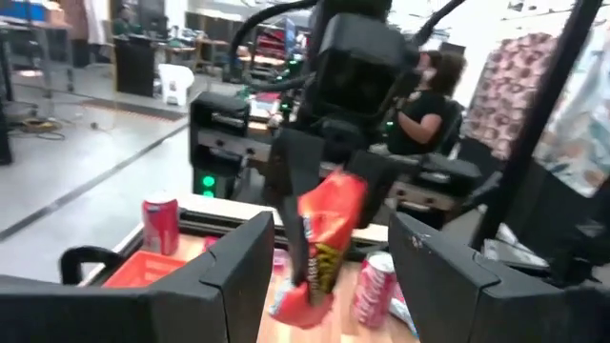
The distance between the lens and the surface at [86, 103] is 4.50 metres.
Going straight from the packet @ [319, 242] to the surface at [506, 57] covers 3.92 metres.
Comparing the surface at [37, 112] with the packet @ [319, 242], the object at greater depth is the surface at [37, 112].
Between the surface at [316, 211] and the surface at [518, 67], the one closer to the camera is the surface at [316, 211].
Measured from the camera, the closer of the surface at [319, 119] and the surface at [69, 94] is the surface at [319, 119].
